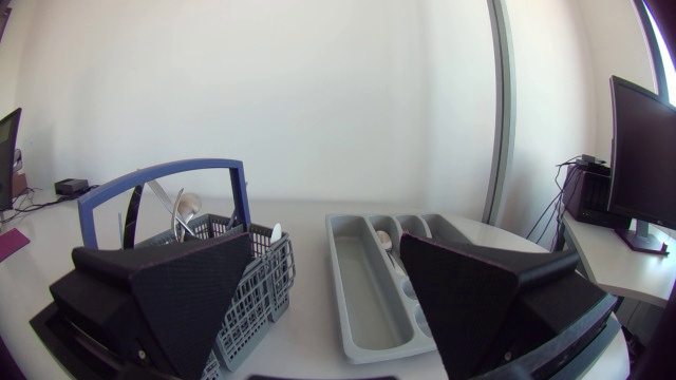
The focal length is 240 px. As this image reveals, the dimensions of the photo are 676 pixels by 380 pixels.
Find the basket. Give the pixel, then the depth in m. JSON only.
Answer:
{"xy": [259, 290], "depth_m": 0.233}

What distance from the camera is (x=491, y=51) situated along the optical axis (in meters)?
0.720

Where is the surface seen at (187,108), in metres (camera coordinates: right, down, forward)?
(-0.507, -0.251, 0.733)

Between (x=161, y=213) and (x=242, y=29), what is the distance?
26.41 inches

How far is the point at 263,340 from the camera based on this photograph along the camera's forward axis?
242 mm

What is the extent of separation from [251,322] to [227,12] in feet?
3.032

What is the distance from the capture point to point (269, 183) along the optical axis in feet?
2.635

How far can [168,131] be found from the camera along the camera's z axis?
0.745 m

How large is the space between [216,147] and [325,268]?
0.589 metres

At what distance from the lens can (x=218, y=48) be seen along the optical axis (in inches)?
27.31

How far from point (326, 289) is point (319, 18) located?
798mm

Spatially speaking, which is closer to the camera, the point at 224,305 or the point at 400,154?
the point at 224,305

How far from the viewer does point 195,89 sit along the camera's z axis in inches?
28.40

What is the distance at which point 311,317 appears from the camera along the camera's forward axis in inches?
11.48

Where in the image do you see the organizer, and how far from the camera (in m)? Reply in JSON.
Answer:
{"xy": [359, 285], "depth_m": 0.367}

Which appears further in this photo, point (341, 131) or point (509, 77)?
point (341, 131)

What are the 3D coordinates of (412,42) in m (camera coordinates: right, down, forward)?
(0.298, -0.479, 0.718)

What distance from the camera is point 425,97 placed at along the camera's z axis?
763 mm

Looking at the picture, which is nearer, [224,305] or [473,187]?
[224,305]
